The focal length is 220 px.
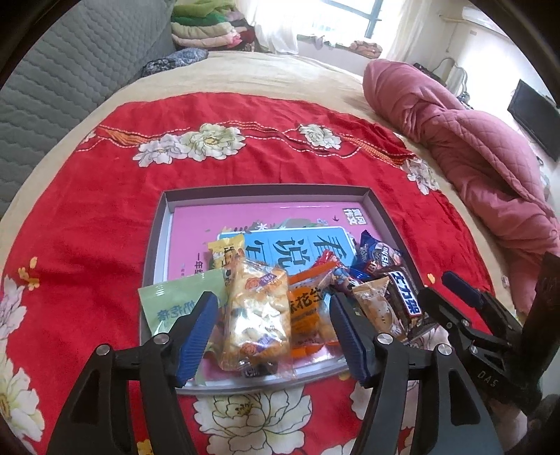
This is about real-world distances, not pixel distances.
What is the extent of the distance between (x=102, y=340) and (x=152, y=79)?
940 mm

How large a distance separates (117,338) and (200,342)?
151 mm

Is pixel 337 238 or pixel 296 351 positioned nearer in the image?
pixel 296 351

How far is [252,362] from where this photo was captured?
0.138 m

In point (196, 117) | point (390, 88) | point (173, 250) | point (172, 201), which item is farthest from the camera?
point (390, 88)

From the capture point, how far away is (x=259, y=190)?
277mm

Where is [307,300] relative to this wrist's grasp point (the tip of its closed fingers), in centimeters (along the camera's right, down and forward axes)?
(2.6, 1.5, 3.9)

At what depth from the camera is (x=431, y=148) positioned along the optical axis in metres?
0.563

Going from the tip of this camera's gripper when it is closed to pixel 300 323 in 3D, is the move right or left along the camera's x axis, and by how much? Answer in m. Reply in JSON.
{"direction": "right", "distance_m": 0.021}

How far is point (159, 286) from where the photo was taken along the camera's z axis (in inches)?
6.10

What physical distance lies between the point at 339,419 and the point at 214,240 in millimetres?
239

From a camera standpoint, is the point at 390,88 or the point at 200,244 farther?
the point at 390,88

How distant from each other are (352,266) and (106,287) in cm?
27.9

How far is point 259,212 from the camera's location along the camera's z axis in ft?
0.918

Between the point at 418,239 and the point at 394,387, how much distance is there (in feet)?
1.017

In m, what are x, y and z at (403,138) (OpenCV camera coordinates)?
(0.430, -0.340, 0.573)

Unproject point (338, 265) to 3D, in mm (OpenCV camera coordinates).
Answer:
(68, 28, 226)

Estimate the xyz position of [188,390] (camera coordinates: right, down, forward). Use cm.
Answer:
(-6.8, 11.8, 12.8)

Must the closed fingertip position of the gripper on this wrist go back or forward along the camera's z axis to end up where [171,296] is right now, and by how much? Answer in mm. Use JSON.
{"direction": "forward", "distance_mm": 33}

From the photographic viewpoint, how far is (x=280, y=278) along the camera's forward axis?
17.5 cm

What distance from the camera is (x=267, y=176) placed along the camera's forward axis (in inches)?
12.64

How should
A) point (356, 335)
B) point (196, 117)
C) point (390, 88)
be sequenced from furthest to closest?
point (390, 88) → point (196, 117) → point (356, 335)

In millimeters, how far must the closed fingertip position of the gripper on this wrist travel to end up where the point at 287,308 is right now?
36

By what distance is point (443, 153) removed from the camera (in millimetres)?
506

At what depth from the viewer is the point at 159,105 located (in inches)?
16.24

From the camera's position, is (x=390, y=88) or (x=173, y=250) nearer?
(x=173, y=250)

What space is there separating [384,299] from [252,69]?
1030mm
